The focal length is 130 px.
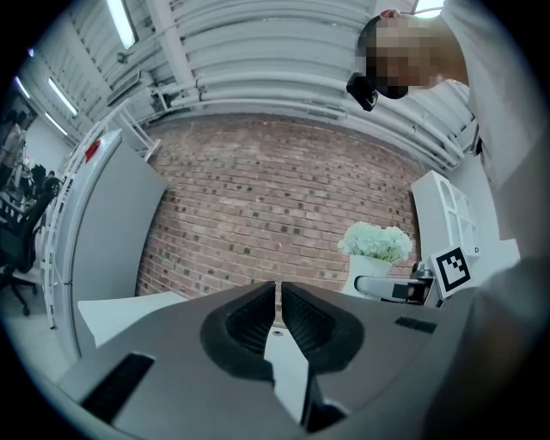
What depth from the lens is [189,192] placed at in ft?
2.88

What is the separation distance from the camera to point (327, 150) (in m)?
1.01

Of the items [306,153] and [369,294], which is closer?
[369,294]

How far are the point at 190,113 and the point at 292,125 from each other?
139.5 cm

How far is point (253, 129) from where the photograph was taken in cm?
108.9

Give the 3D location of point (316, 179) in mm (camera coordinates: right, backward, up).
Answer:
(300, -912, 294)

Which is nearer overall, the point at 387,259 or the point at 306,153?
the point at 387,259

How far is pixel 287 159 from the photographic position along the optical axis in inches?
38.07

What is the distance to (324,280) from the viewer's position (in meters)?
0.70

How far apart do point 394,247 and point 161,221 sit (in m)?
1.24

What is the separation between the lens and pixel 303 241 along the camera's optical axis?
2.539 feet

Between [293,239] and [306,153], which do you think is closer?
[293,239]

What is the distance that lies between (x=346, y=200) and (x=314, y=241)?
0.39 meters

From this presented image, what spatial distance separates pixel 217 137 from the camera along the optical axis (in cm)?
106.1

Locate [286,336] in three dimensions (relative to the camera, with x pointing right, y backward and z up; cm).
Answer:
(5.4, -52.8, -60.2)

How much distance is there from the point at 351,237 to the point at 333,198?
29.09 inches

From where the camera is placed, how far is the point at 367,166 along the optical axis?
974 millimetres

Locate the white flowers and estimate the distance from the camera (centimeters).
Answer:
(375, 243), 16.7 centimeters
